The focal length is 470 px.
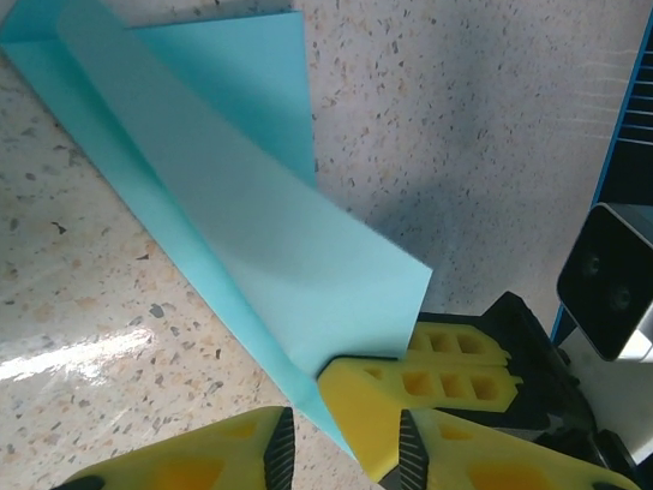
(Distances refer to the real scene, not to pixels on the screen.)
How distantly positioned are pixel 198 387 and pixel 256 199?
2.63 inches

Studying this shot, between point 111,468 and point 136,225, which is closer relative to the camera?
point 111,468

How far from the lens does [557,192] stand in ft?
1.383

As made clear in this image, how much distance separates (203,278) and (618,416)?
148mm

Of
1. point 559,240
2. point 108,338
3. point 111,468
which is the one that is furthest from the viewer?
point 559,240

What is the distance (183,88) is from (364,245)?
0.190 feet

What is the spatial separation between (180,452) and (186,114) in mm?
69

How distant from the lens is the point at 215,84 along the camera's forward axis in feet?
0.393

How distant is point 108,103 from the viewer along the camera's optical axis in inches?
3.91

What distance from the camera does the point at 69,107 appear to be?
0.095m

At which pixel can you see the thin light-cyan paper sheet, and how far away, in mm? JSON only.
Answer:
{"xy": [257, 246], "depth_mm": 122}

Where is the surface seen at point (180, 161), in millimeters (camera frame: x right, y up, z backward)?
(-33, 19, -107)

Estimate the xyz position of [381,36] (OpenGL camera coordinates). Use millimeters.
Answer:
(19, 73, -165)

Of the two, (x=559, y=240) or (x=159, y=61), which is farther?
(x=559, y=240)

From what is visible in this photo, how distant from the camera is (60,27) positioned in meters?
0.091

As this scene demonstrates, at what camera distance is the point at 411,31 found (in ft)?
0.583

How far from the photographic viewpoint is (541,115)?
0.323m

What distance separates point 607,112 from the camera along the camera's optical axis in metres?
0.488
